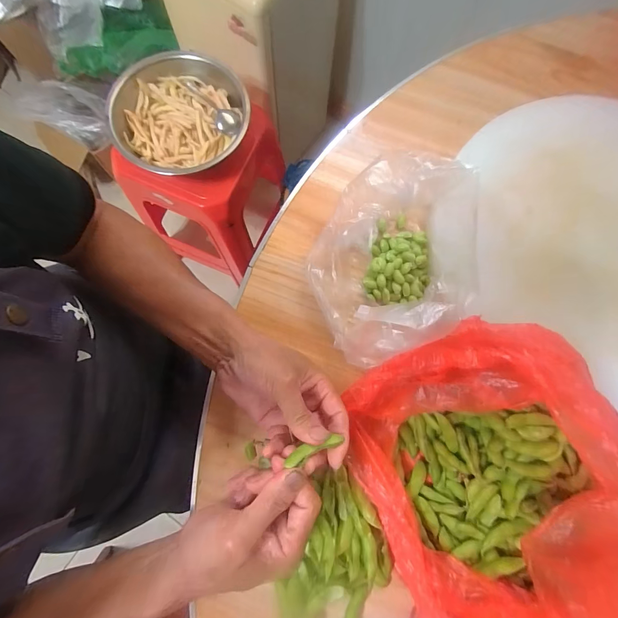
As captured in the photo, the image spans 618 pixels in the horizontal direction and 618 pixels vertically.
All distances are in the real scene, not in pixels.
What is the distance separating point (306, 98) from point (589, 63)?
0.79m

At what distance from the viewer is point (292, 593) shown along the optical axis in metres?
0.31

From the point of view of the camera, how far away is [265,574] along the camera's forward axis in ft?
0.80

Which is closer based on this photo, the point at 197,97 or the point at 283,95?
the point at 197,97

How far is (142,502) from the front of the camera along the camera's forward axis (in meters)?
0.41

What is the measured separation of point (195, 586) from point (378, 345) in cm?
25.1

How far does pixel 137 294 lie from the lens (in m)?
0.35

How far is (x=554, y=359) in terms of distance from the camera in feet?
0.90

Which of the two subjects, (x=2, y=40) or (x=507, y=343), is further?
(x=2, y=40)

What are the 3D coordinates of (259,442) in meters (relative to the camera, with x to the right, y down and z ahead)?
(-0.054, 0.144, 0.355)

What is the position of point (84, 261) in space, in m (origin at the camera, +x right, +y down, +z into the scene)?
(-0.243, -0.051, 0.356)

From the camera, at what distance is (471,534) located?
32.2 cm

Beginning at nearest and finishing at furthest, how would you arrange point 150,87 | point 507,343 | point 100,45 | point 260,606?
point 507,343
point 260,606
point 150,87
point 100,45

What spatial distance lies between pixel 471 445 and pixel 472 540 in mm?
87

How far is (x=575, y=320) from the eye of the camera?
0.37m

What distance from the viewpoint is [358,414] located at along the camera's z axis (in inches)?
13.39

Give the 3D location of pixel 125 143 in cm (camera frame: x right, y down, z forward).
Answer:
(-36.9, -33.2, 66.0)

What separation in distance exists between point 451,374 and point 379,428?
0.09m

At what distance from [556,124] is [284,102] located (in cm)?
90.4

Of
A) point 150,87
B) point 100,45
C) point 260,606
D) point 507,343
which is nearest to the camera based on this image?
point 507,343

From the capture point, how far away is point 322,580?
31.1 centimetres

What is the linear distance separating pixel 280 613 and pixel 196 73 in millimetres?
917

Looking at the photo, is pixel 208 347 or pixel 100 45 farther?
pixel 100 45
